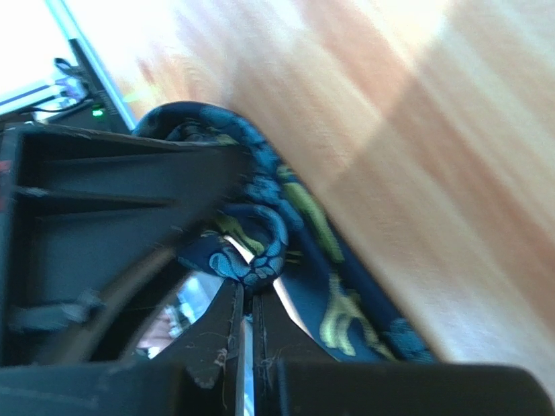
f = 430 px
Operator: Is the fabric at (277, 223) beyond where the jaws end up after a 1.5 inches advance along their pointing direction?
Robot: no
Operator: In which direction and by how much should the end effector translate sideways to align with the fabric?
Robot: right by 0.4 inches
